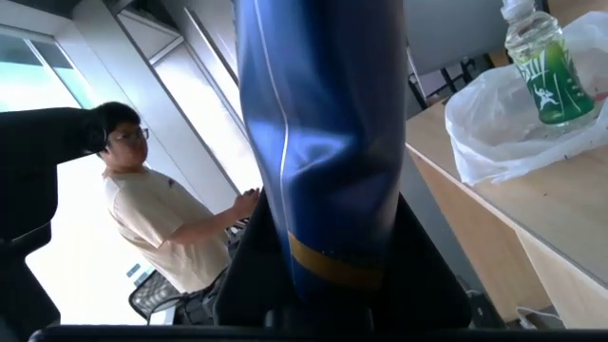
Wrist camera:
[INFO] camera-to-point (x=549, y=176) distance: 46.0 cm
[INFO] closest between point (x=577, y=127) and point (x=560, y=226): point (x=560, y=226)
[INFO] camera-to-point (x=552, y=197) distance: 41.9 cm
